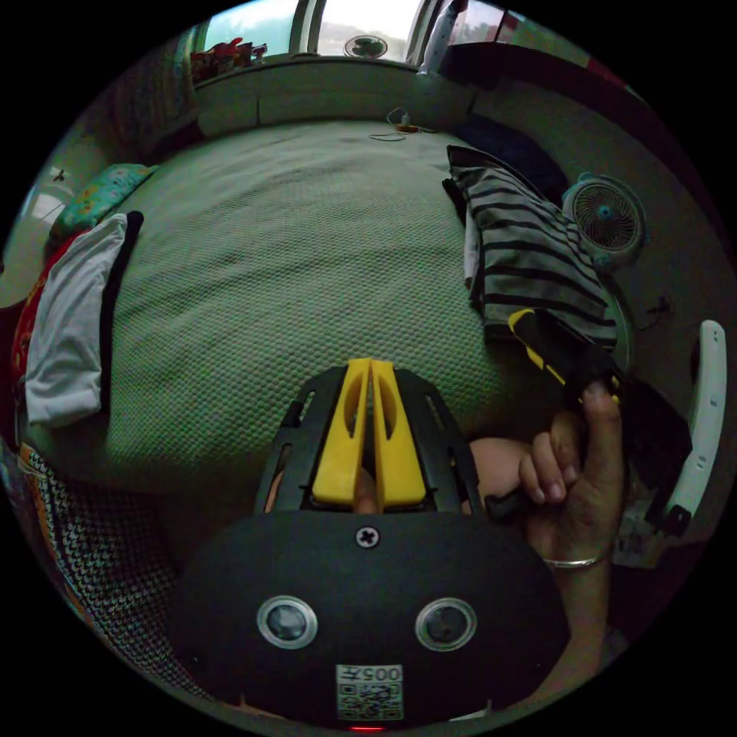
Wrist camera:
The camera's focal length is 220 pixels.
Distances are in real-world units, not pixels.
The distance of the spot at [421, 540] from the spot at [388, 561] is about 0.010 m.
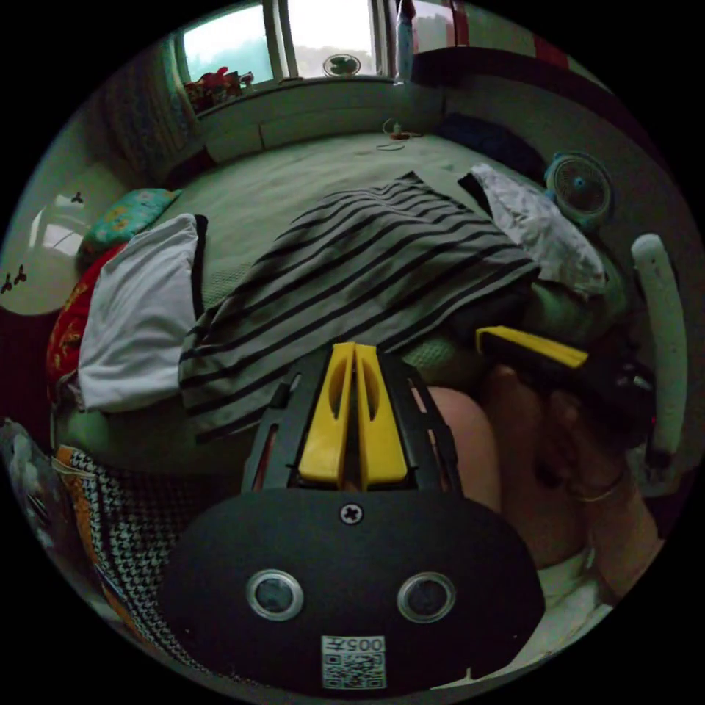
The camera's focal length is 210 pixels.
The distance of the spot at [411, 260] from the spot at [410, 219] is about 0.104 m.
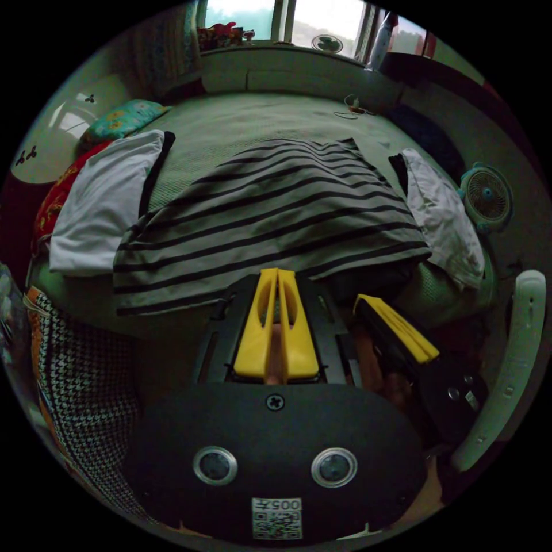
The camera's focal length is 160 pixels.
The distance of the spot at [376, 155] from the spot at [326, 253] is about 0.529 m.
